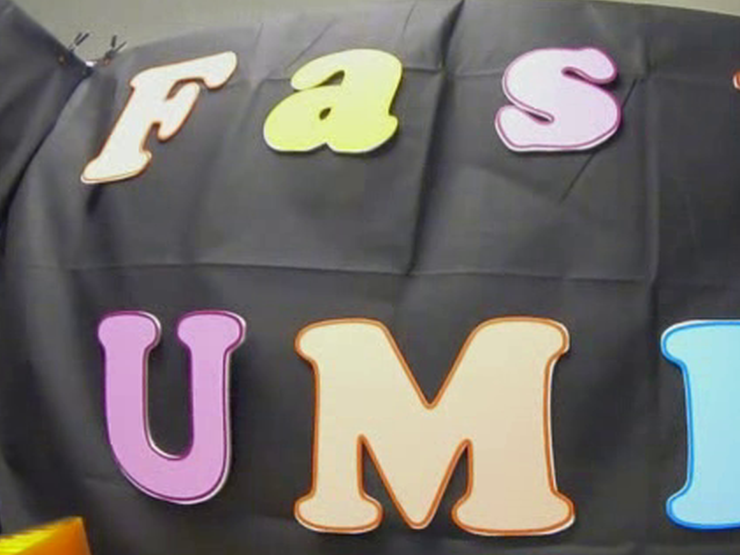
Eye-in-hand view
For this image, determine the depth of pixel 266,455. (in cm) 70.0
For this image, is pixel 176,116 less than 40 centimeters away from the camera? Nope.
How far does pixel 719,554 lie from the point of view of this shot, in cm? 52.2
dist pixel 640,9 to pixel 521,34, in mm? 264
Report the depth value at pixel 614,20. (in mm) 910
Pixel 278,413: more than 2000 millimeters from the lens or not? Nope.
